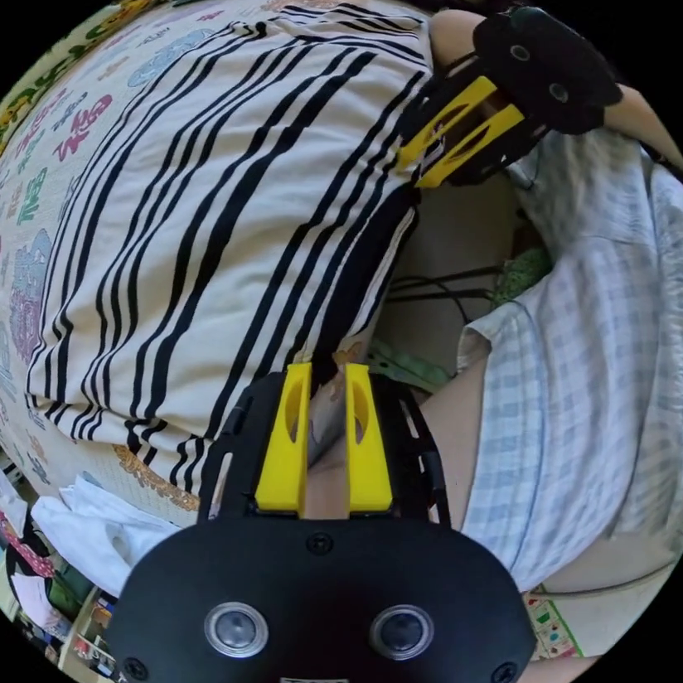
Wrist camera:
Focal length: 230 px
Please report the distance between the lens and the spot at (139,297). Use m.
0.152 meters.
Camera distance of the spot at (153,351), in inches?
6.2 inches.
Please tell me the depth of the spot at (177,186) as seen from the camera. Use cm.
14.8 centimeters.
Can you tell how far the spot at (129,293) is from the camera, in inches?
5.9 inches.
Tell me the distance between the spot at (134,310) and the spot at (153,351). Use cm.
4.4 centimeters.
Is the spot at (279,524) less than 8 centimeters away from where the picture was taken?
Yes.
